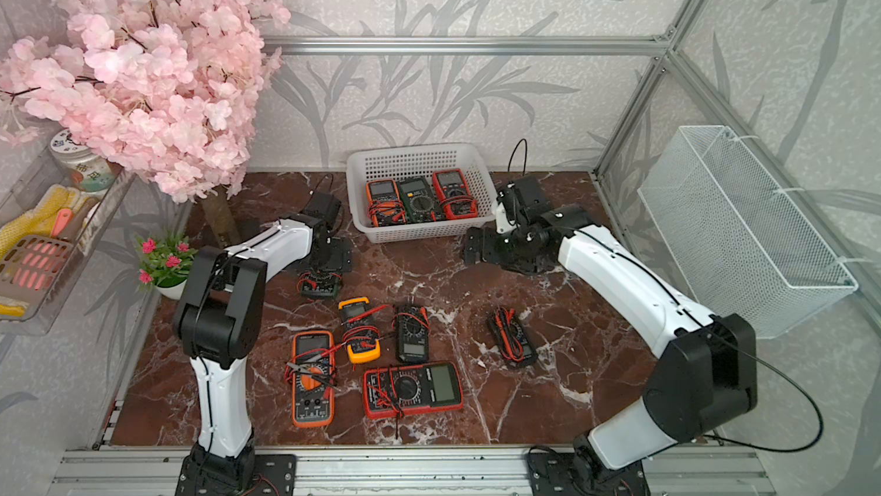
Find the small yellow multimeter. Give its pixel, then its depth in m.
(365, 346), 0.860 m
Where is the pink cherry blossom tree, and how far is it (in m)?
(164, 68), 0.538 m
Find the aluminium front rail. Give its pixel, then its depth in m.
(483, 483), 0.752 m
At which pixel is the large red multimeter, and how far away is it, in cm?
(389, 392), 81.1 cm
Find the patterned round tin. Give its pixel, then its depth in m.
(90, 171), 0.723 m
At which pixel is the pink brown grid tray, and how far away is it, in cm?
(33, 265), 61.6 cm
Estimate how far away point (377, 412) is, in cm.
79.9
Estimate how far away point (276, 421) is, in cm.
81.4
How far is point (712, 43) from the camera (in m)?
0.873
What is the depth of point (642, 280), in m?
0.509
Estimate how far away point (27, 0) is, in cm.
69.7
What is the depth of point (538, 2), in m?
0.916
